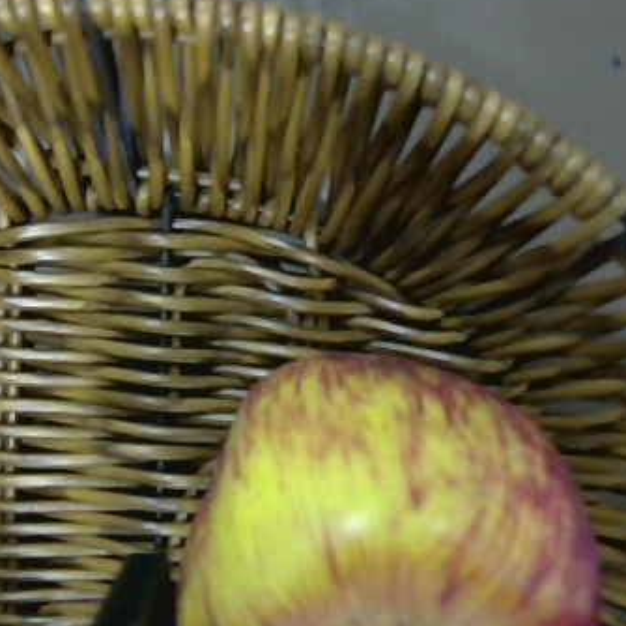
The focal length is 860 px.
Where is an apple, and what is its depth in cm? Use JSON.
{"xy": [389, 572], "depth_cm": 11.1}
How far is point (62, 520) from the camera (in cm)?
18.3
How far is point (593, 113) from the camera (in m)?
0.17
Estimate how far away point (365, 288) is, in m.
0.17
